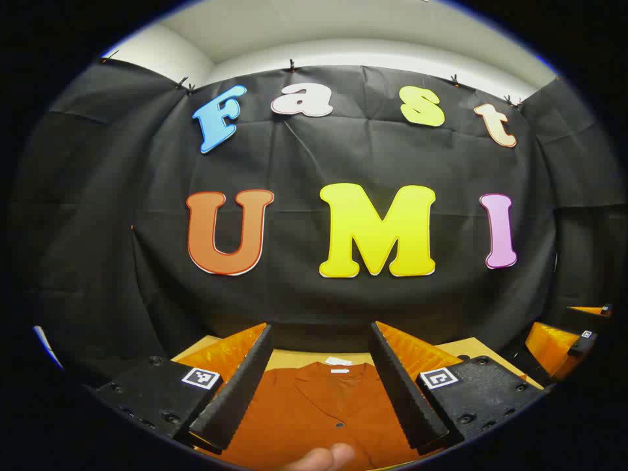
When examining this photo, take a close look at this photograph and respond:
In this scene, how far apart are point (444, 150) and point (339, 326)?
718 mm

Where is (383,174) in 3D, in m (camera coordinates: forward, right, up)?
(0.546, 0.193, 0.195)

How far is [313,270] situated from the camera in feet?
1.840

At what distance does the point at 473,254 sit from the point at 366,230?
0.364 meters

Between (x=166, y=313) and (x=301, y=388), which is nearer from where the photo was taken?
(x=301, y=388)

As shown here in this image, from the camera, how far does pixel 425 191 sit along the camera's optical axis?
0.527 m

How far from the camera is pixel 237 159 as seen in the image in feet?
1.975

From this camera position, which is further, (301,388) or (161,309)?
(161,309)

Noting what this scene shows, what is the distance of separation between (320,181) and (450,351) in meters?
0.783

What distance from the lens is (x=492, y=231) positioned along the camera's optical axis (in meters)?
0.485

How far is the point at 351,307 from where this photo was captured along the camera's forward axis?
55.2cm

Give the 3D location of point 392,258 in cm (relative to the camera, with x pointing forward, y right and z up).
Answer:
(53.4, 21.1, -7.1)

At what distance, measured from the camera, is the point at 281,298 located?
57.0cm

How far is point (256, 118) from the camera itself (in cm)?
60.2

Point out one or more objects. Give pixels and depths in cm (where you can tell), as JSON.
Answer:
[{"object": "small white tag", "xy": [339, 370], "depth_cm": 50.1}, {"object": "dark button", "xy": [339, 425]}, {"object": "black cloth wall", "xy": [366, 307], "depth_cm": 54.6}]

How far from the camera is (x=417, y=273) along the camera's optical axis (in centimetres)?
52.4

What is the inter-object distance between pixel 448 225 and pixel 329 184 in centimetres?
37.1
